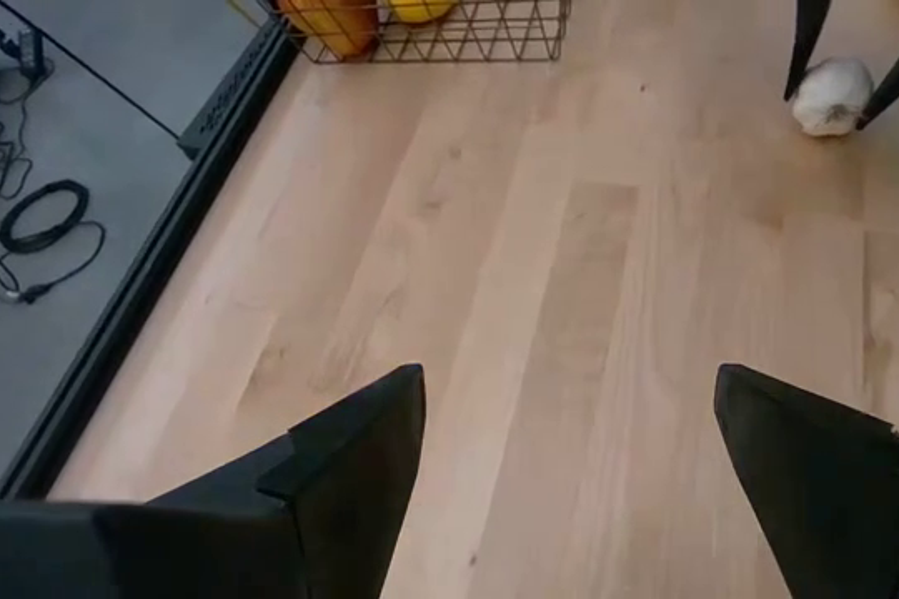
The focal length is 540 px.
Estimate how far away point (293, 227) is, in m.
0.422
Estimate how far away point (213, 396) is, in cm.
36.7
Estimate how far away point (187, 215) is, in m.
0.435
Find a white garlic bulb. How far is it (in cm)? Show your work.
Position in the image: (834, 92)
Endpoints: (803, 82), (861, 111)
Span in pixels = √((861 - 803)² + (111 - 82)²) = 65 px
True span ≈ 4.0 cm
Depth = focal length × true span / span in pixels = 540 × 4.0 / 65 = 33.2 cm
